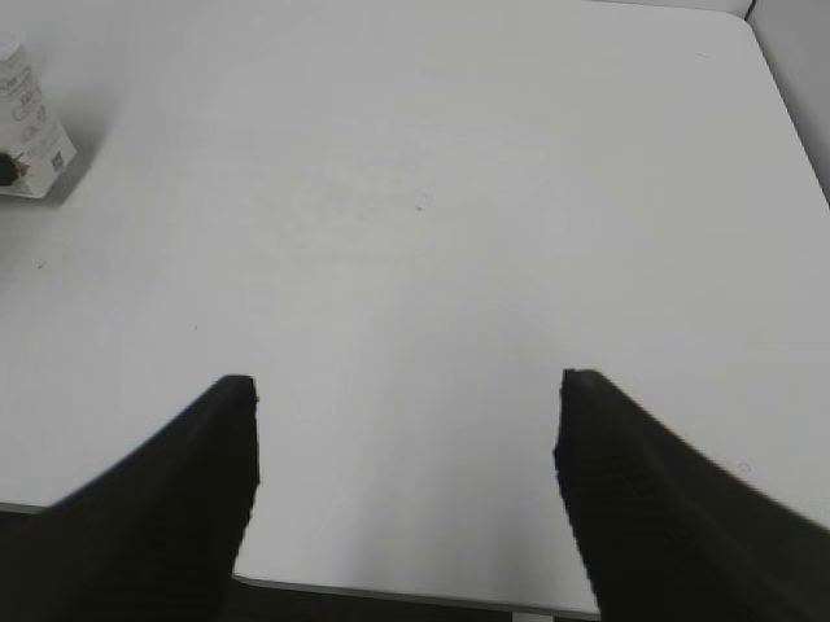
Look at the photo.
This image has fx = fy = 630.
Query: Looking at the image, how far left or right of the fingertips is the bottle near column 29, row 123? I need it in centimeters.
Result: left 23.0
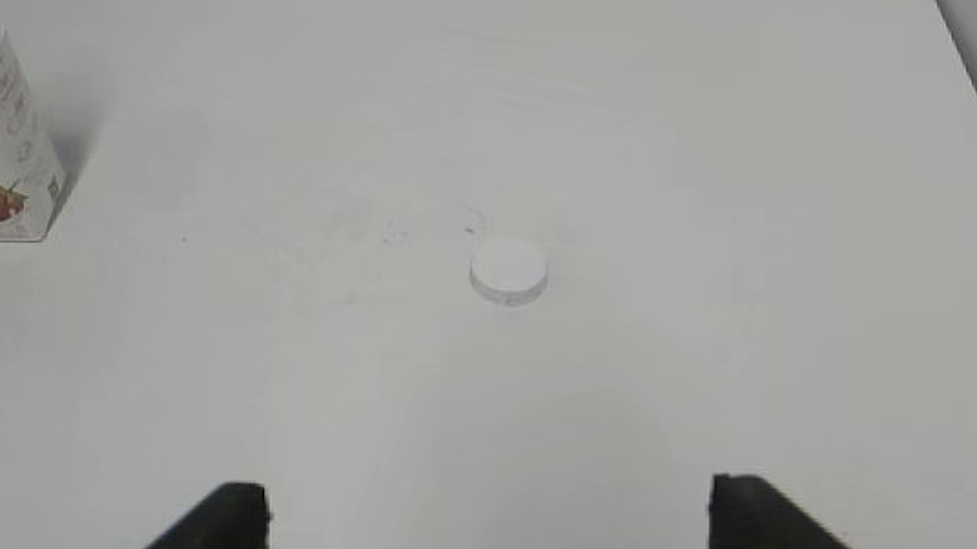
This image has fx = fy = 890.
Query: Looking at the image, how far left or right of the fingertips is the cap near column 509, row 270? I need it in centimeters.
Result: right 1.4
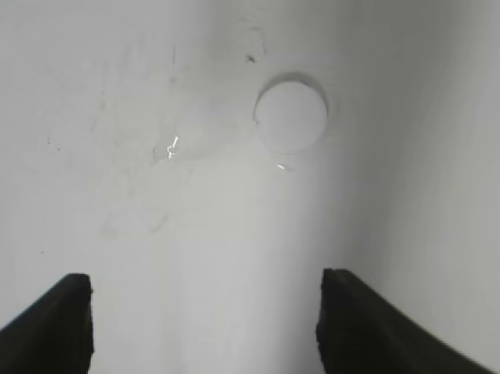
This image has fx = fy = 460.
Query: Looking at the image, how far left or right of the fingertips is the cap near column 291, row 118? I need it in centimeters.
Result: right 4.9
